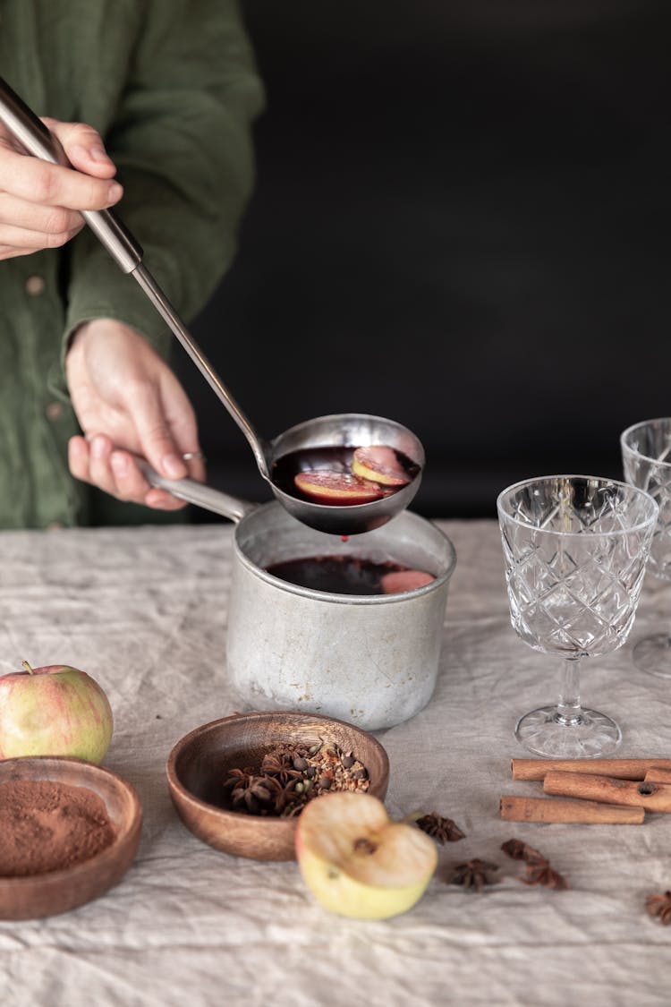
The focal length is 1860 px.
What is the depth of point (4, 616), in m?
1.184
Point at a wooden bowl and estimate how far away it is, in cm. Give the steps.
Pixel: (248, 749)
Edge pixels: (173, 802), (372, 738)
Size in the image = √((372 − 173)² + (802 − 738)²) = 209 px
True size ≈ 11.0 cm
Distance from the camera = focal length × true size / size in the image = 1860 × 11.0 / 209 = 97.9 cm
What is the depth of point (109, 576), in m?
1.253
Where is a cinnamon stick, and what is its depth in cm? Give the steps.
Pixel: (568, 812)
Edge pixels: (500, 806), (644, 815)
Size in the image = √((644 − 500)² + (815 − 806)²) = 144 px
True size ≈ 7.6 cm
Distance from the camera = focal length × true size / size in the image = 1860 × 7.6 / 144 = 98.2 cm
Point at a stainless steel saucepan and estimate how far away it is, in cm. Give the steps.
Pixel: (330, 627)
Edge pixels: (161, 484), (436, 678)
Size in the image = √((436 − 161)² + (678 − 484)²) = 337 px
True size ≈ 18.9 cm
Distance from the camera = focal length × true size / size in the image = 1860 × 18.9 / 337 = 104.3 cm
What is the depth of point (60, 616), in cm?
118.9
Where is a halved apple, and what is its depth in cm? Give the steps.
Pixel: (362, 856)
Edge pixels: (299, 818), (422, 893)
Size in the image = √((422 − 299)² + (893 − 818)²) = 144 px
True size ≈ 7.0 cm
Distance from the camera = focal length × true size / size in the image = 1860 × 7.0 / 144 = 90.4 cm
